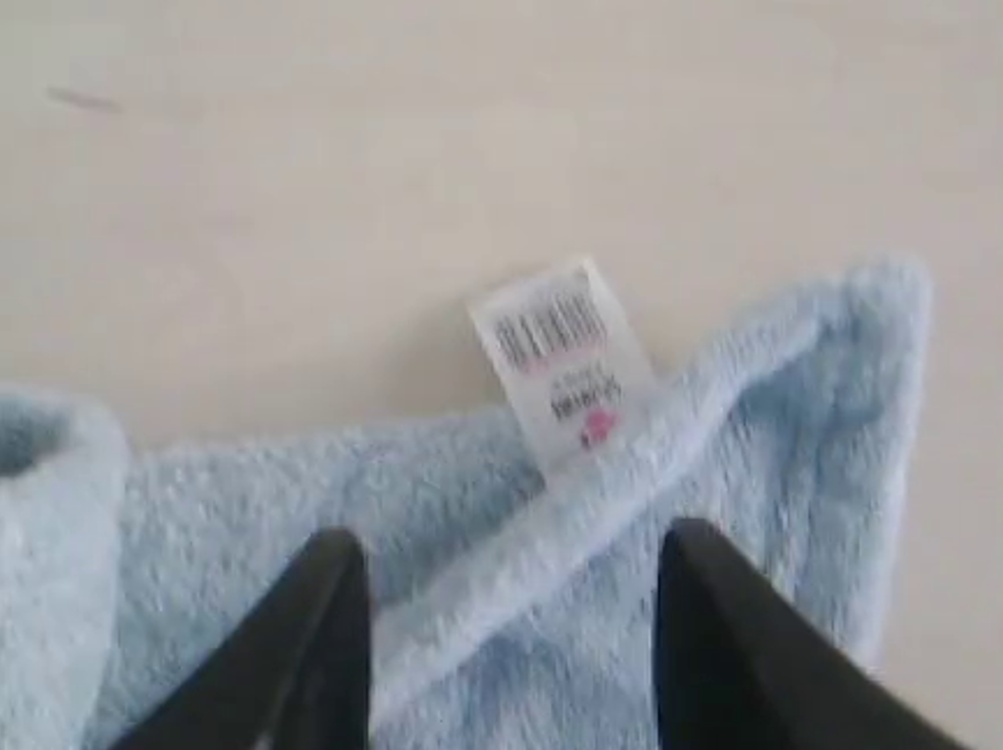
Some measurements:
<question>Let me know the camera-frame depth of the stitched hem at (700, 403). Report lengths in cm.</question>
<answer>22.7 cm</answer>
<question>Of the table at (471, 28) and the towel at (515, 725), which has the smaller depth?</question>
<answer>the towel</answer>
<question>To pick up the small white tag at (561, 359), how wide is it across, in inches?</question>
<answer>1.1 in</answer>
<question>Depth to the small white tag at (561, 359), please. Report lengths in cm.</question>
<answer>23.3 cm</answer>
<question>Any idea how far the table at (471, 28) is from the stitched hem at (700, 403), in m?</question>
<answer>0.096 m</answer>
